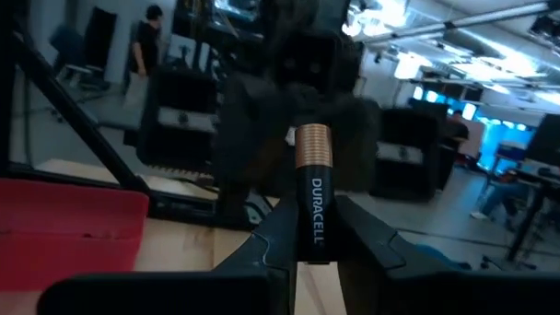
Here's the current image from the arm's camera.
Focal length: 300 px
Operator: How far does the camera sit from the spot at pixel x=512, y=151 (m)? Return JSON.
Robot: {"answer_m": 4.31}
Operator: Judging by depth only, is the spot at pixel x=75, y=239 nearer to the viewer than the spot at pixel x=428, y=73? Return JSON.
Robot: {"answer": true}
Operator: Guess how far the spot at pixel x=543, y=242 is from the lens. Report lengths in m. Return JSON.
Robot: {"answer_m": 3.34}
